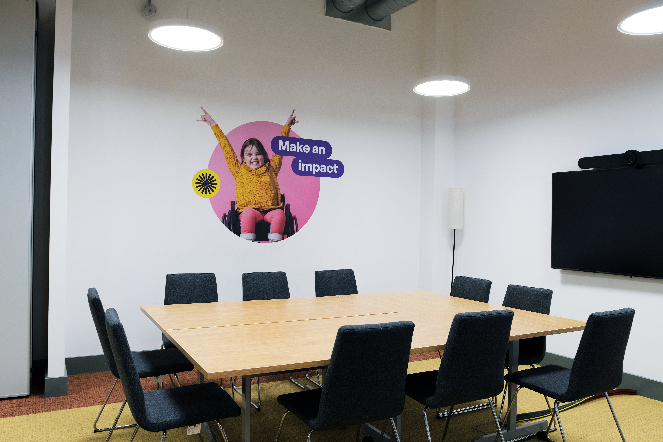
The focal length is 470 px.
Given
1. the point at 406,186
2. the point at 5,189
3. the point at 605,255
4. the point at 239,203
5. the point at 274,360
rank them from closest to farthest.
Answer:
1. the point at 274,360
2. the point at 5,189
3. the point at 605,255
4. the point at 239,203
5. the point at 406,186

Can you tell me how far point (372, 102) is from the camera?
6.32 m

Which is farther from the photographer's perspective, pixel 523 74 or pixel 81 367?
pixel 523 74

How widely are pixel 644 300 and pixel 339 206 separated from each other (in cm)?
339

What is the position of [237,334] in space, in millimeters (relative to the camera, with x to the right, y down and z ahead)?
(-554, 673, 2809)

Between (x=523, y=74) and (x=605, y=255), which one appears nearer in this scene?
(x=605, y=255)

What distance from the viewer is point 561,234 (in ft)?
16.5

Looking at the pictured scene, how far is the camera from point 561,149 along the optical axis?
16.9ft

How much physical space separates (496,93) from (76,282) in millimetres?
5241

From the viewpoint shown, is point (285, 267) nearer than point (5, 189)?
No

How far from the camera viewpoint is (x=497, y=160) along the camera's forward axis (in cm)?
595

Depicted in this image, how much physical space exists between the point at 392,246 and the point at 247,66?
2.96 metres

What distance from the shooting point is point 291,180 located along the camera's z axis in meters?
5.73

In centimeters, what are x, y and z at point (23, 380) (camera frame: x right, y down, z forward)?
(-254, 132, 393)

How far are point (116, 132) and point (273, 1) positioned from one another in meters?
2.40

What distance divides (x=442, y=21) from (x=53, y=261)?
5462 mm

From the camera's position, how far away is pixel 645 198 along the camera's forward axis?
4312 mm

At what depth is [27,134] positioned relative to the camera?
3.95m

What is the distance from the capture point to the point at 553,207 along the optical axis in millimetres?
5109

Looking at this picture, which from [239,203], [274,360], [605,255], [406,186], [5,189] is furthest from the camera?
[406,186]

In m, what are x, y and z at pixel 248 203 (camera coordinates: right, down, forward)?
(-0.96, -0.20, 5.49)

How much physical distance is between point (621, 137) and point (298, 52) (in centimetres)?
365

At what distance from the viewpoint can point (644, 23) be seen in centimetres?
308
